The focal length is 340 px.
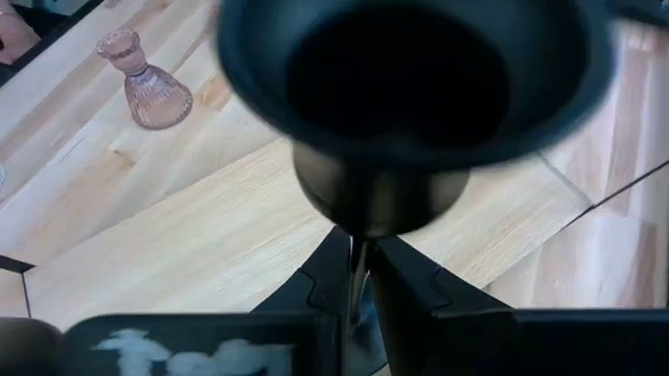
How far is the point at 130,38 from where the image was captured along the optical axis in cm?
31.0

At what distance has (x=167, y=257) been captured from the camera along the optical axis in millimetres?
263

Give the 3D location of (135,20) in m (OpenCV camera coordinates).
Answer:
(-0.270, -0.230, 0.461)

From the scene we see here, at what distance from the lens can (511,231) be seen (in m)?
0.272

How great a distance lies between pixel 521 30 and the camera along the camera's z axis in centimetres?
6.9

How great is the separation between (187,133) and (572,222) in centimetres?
39.5

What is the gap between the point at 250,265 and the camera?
0.258 meters

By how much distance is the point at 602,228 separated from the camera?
0.308 metres

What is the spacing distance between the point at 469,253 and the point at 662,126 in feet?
0.920

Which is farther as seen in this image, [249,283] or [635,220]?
[635,220]

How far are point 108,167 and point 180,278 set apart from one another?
18.0 centimetres

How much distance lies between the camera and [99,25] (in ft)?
1.507

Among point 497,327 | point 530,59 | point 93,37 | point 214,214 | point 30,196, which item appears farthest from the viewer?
point 93,37

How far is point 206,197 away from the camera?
0.286 m

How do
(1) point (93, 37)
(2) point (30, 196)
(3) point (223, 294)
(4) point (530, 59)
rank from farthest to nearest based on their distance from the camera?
(1) point (93, 37) → (2) point (30, 196) → (3) point (223, 294) → (4) point (530, 59)

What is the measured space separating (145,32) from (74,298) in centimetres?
35.4

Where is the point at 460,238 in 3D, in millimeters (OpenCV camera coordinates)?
(103, 40, 273)

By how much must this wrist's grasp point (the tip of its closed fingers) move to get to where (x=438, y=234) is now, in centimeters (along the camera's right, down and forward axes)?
(7.5, 1.9, 16.5)

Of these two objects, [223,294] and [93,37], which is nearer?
[223,294]

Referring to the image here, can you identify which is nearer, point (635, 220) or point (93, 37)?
point (635, 220)

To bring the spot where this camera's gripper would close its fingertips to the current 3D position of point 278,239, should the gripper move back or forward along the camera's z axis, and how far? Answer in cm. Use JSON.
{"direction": "forward", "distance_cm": 15.7}

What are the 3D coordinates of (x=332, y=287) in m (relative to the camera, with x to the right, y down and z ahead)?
(0.000, 0.019, 0.067)

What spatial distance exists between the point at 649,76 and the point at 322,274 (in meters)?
0.506

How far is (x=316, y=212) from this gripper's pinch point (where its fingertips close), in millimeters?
167

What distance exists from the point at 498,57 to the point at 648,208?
1.177 feet

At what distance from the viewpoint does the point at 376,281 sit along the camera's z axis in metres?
0.095

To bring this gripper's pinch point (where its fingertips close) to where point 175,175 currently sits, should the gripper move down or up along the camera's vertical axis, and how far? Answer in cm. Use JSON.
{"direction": "up", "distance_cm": 3.1}
